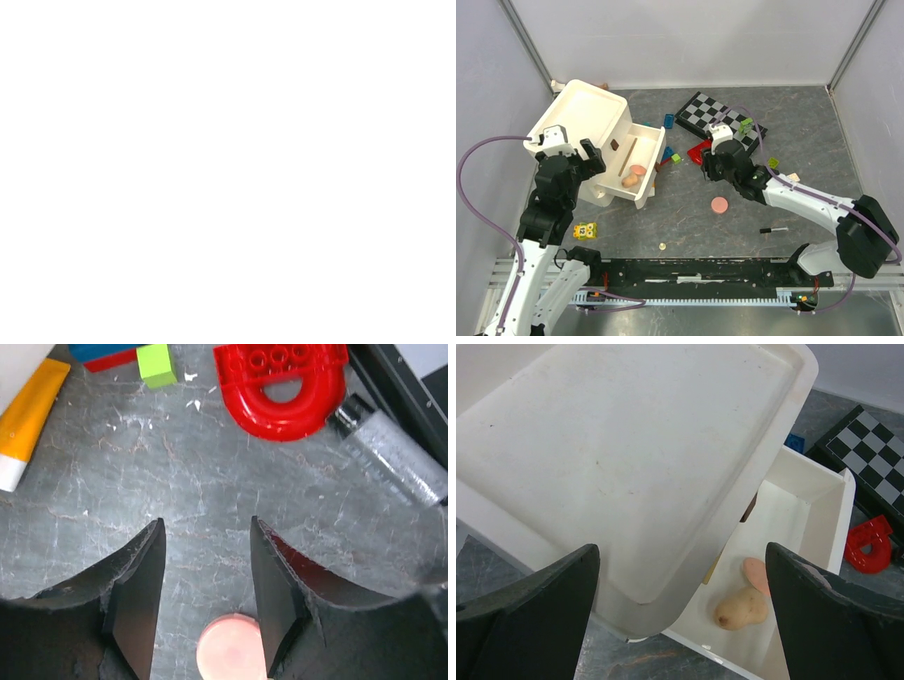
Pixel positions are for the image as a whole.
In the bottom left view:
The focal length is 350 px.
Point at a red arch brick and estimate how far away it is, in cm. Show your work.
Pixel: (282, 378)
Opposite edges: (223, 401), (343, 373)
Span in pixels = sqrt((343 - 223)^2 + (401 - 373)^2) = 123 px
Physical span ≈ 9.2 cm
Distance from the camera = focal length * physical span / span in pixels = 350 * 9.2 / 123 = 26.2 cm
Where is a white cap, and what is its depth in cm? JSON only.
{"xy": [3, 470], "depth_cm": 28.1}
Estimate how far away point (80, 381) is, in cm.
30.0
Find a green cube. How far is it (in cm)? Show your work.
Pixel: (157, 364)
Opposite edges: (149, 344), (161, 386)
Span in pixels = sqrt((161 - 149)^2 + (386 - 344)^2) = 44 px
Physical span ≈ 3.2 cm
Distance from the camera = focal length * physical span / span in pixels = 350 * 3.2 / 44 = 25.5 cm
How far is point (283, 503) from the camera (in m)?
0.268
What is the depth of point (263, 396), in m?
0.268
